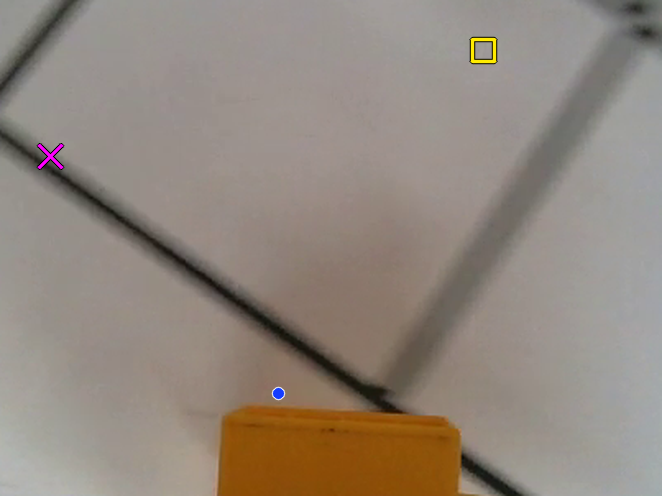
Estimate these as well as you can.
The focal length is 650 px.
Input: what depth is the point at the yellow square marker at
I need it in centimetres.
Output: I'd say 14.1 cm.
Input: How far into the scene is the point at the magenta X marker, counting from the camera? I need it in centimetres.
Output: Depth: 13.0 cm.
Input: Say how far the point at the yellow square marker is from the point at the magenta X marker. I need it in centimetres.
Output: That's roughly 9.2 cm.
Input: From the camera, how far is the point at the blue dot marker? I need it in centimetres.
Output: I'd estimate 12.6 cm.
